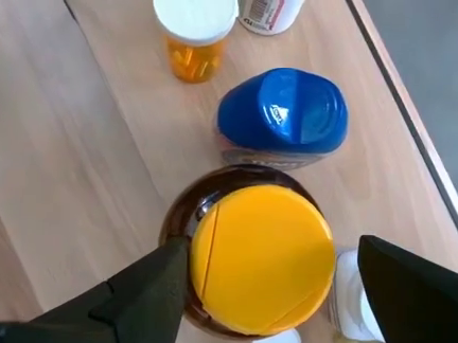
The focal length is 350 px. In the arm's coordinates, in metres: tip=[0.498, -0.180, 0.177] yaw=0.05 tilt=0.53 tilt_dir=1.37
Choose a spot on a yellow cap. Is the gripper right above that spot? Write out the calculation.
Yellow cap: pixel (262, 257)
Going straight down, the gripper lands at: (279, 249)
Gap right in the image ≈ -0.007 m
Gap up in the image ≈ -0.002 m
Image right, in the arm's axes = (cos(yaw), sin(yaw)) = (cos(0.05), sin(0.05)) = (0.999, 0.050)
Image up, in the arm's axes = (-sin(yaw), cos(yaw)) = (-0.050, 0.999)
Move = gap right × image right + gap up × image up = -0.007 × (0.999, 0.050) + (-0.002) × (-0.050, 0.999) = (-0.007, -0.002) m
Goal = tip + move = (0.498, -0.180) + (-0.007, -0.002) = (0.491, -0.182) m
Distance to move = √((-0.007)² + (-0.002)²) = 0.007 m
Lined up (within 0.02 m)? 0.007 < 0.02, so yes
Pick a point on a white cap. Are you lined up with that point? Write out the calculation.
White cap: pixel (195, 20)
Going straight down, the gripper lands at: (279, 249)
Gap right in the image ≈ -0.029 m
Gap up in the image ≈ 0.117 m
Image right, in the arm's axes = (cos(yaw), sin(yaw)) = (cos(0.05), sin(0.05)) = (0.999, 0.050)
Image up, in the arm's axes = (-sin(yaw), cos(yaw)) = (-0.050, 0.999)
Move = gap right × image right + gap up × image up = -0.029 × (0.999, 0.050) + 0.117 × (-0.050, 0.999) = (-0.035, 0.115) m
Goal = tip + move = (0.498, -0.180) + (-0.035, 0.115) = (0.463, -0.065) m
Distance to move = √((-0.035)² + 0.115²) = 0.120 m
Lined up (within 0.02 m)? 0.120 ≥ 0.02, so no
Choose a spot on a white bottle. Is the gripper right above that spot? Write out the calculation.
White bottle: pixel (266, 16)
Going straight down, the gripper lands at: (279, 249)
Gap right in the image ≈ 0.018 m, ignoring height (the point only appears left of the landing spot because of the viewpoint)
Gap up in the image ≈ 0.156 m
Image right, in the arm's axes = (cos(yaw), sin(yaw)) = (cos(0.05), sin(0.05)) = (0.999, 0.050)
Image up, in the arm's axes = (-sin(yaw), cos(yaw)) = (-0.050, 0.999)
Move = gap right × image right + gap up × image up = 0.018 × (0.999, 0.050) + 0.156 × (-0.050, 0.999) = (0.010, 0.157) m
Goal = tip + move = (0.498, -0.180) + (0.010, 0.157) = (0.508, -0.023) m
Distance to move = √(0.010² + 0.157²) = 0.157 m
Lined up (within 0.02 m)? 0.157 ≥ 0.02, so no
